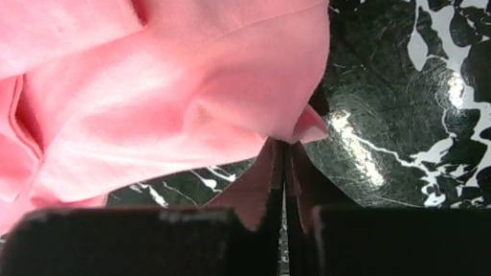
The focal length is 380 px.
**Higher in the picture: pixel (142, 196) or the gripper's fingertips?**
The gripper's fingertips.

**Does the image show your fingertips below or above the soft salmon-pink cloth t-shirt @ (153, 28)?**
Below.

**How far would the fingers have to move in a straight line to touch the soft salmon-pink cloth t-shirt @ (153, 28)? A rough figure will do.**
Approx. 6 centimeters.

